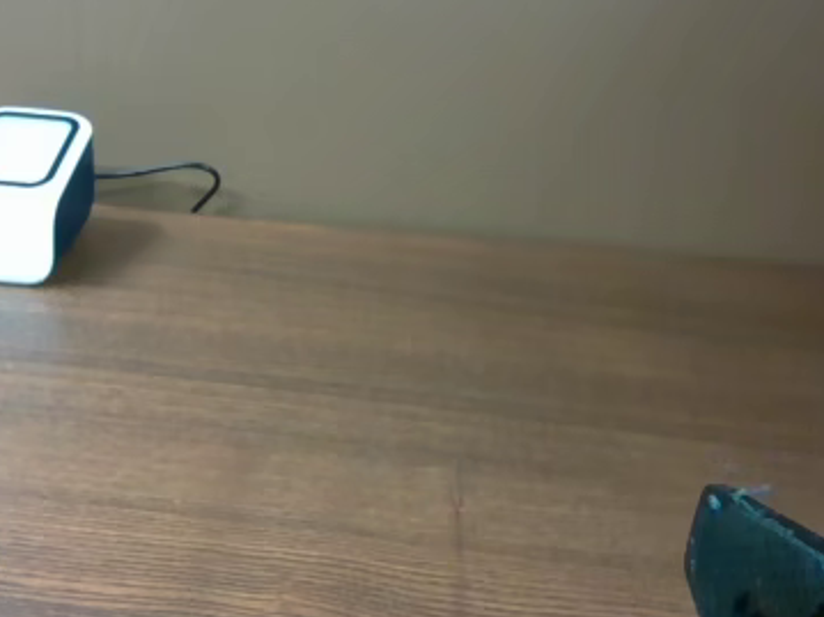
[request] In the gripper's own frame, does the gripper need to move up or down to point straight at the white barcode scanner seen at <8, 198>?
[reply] down
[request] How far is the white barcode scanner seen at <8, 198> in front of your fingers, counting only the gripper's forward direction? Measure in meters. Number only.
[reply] 0.382
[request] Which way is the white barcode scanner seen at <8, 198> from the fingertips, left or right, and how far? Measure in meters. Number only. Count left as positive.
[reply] 0.214
